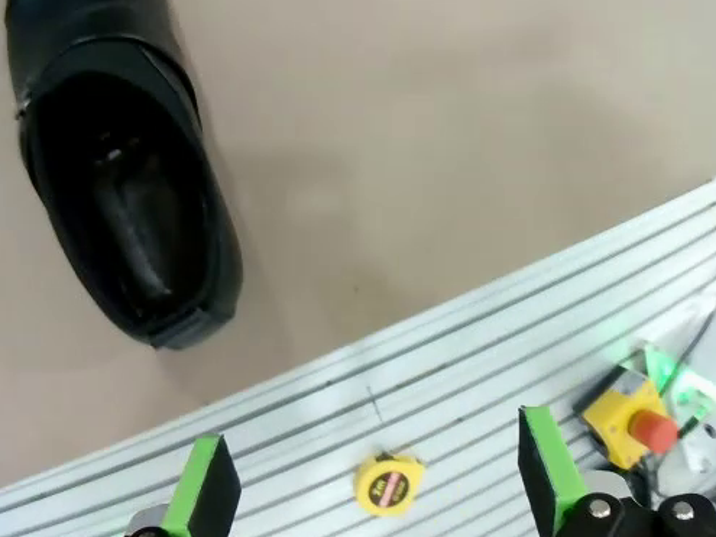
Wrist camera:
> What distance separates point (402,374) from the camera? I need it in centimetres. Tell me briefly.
Roughly 46.4 centimeters.
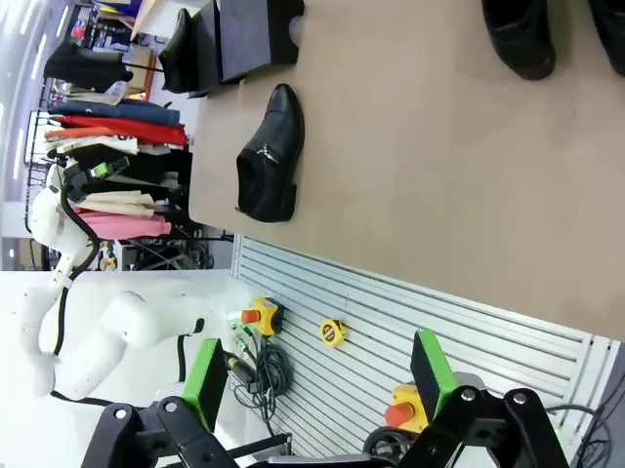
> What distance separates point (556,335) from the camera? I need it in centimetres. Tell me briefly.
Roughly 41.5 centimeters.
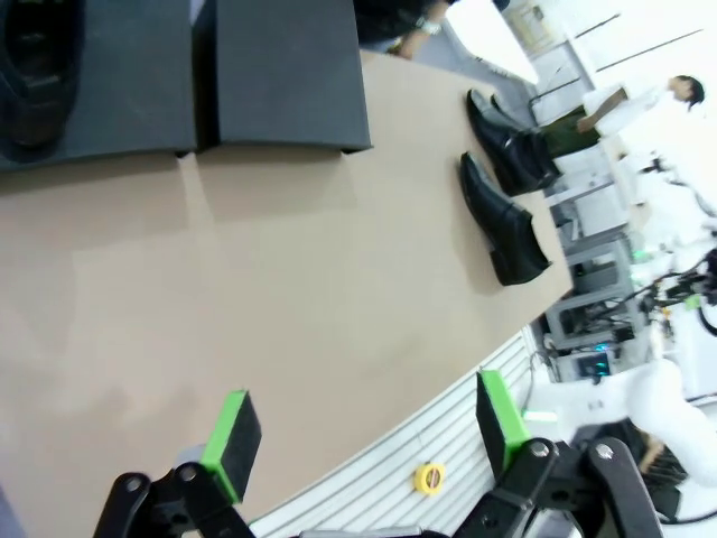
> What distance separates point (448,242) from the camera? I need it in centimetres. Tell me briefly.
Roughly 67.9 centimeters.
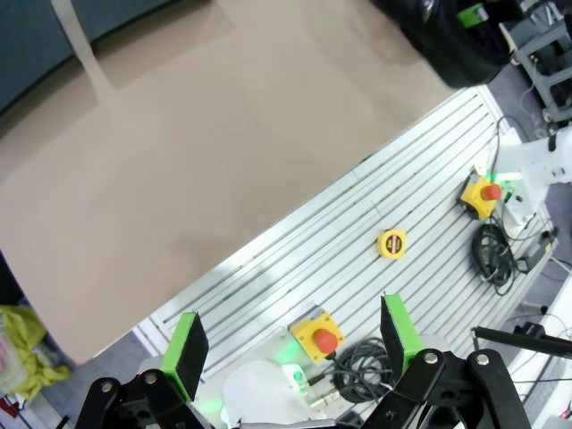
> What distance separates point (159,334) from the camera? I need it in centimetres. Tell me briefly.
Roughly 54.6 centimeters.
